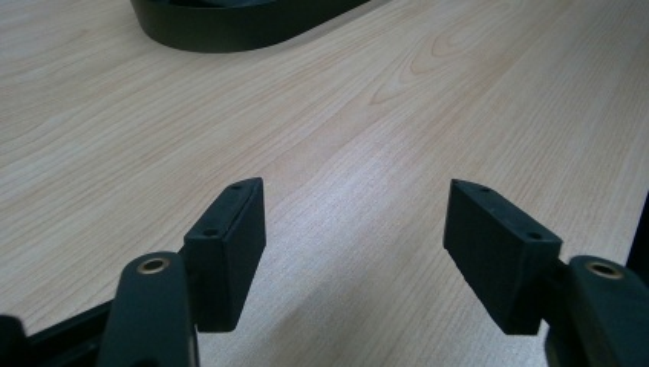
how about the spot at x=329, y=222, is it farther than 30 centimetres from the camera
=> no
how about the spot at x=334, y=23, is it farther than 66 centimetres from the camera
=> no
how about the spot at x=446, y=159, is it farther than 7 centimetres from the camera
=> yes
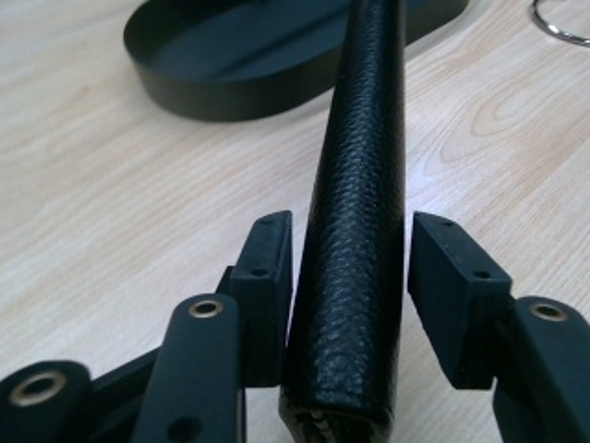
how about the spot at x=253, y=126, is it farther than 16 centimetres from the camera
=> yes
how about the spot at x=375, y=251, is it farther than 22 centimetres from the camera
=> no
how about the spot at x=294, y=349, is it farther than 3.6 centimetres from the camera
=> yes
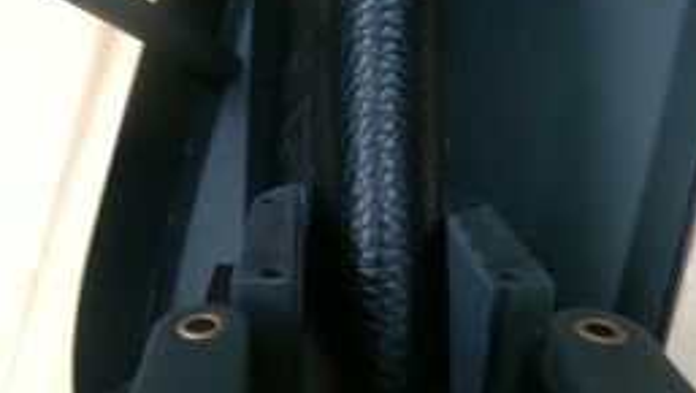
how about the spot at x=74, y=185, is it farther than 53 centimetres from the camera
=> no
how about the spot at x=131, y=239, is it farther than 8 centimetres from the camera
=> yes
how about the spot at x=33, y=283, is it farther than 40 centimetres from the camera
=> no
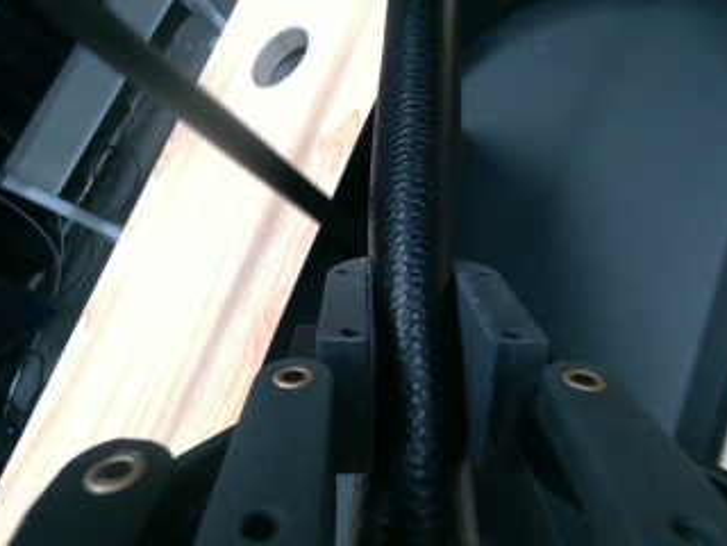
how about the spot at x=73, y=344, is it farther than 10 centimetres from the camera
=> yes
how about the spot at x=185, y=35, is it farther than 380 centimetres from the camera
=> no
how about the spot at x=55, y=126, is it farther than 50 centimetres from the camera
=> yes
